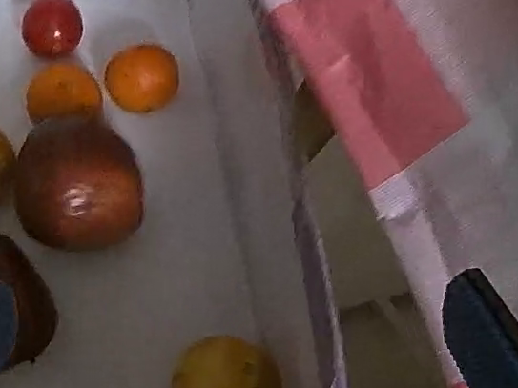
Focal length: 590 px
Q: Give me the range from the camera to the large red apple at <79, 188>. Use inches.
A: The camera is 10 inches from the large red apple at <79, 188>.
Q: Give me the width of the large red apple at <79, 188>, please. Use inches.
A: Just about 2 inches.
